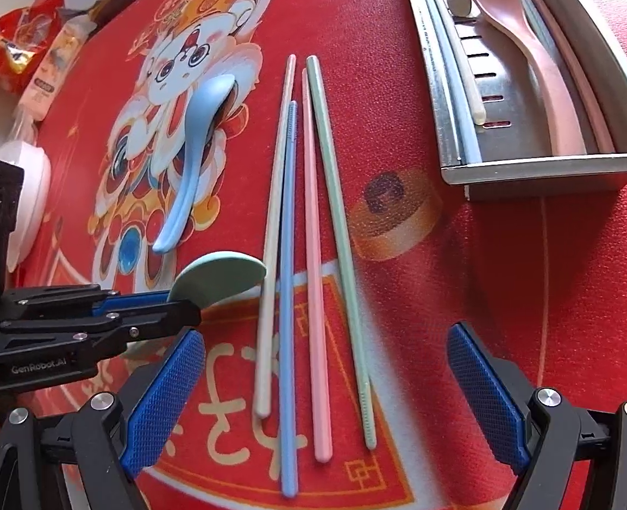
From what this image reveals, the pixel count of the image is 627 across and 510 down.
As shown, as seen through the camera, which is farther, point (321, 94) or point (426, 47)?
point (321, 94)

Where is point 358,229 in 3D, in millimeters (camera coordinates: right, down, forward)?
(22, -12, 162)

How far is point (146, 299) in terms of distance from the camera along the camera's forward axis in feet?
0.582

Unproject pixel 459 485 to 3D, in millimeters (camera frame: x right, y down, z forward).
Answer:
(64, 104, 114)

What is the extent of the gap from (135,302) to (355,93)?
17.6 centimetres

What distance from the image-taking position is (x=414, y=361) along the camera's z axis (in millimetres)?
137

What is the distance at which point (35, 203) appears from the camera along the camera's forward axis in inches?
14.32

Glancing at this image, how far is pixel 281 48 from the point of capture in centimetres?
21.7

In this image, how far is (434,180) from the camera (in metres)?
0.149

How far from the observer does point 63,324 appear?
0.405ft

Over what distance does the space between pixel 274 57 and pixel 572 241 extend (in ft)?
0.739

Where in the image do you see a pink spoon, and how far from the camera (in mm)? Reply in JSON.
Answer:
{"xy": [524, 40], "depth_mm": 118}

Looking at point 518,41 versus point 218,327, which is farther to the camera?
point 218,327

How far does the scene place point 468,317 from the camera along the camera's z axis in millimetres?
131

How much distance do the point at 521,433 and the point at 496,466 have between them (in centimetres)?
7.6

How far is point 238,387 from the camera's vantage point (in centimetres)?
17.5

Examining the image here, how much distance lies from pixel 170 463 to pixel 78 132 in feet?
1.485

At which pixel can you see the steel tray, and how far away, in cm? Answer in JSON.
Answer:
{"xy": [545, 168], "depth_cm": 9.0}

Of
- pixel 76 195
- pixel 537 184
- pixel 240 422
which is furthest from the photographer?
pixel 76 195

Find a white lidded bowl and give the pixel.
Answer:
[26,186]
